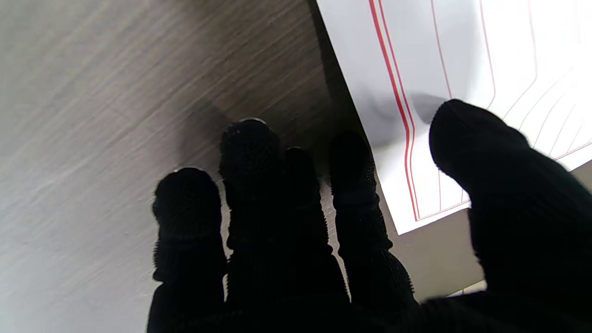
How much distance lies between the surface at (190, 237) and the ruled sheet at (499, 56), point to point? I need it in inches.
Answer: 5.4 inches.
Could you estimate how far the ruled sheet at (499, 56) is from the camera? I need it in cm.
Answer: 10.4 centimetres.
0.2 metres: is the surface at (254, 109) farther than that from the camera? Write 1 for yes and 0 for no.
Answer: 0
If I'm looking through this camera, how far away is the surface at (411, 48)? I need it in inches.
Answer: 3.6 inches.
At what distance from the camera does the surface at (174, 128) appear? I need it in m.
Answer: 0.092 metres.
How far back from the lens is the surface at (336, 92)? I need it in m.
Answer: 0.098 metres.
